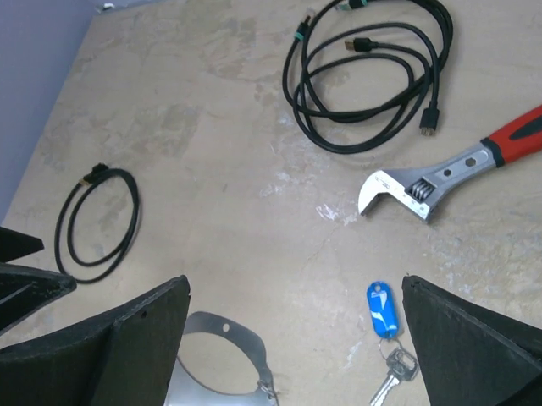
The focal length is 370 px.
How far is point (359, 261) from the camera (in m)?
0.344
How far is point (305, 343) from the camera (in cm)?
34.2
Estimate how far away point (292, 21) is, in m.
0.485
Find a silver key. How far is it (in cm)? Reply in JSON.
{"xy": [402, 363], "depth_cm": 30.1}
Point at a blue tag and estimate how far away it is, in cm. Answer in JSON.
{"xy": [382, 306], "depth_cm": 31.7}
